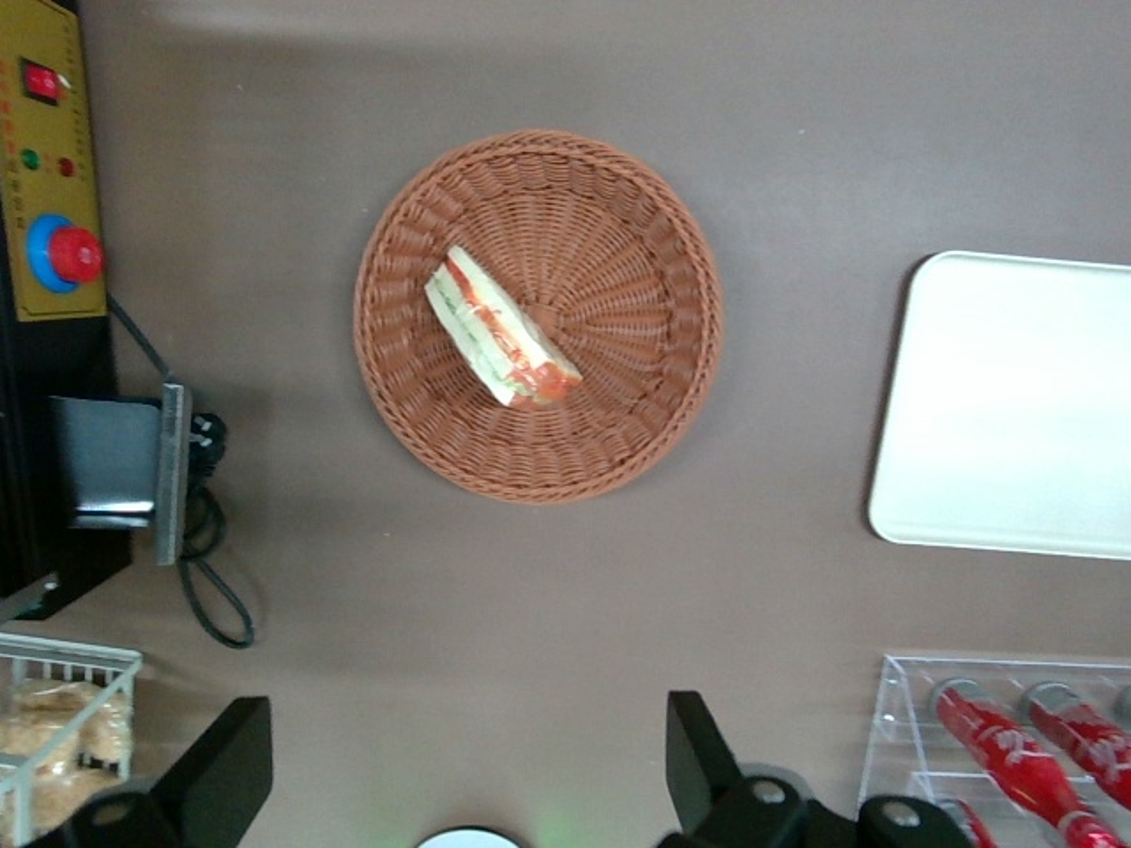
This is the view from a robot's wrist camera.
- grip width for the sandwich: 0.06 metres
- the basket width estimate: 0.30 metres
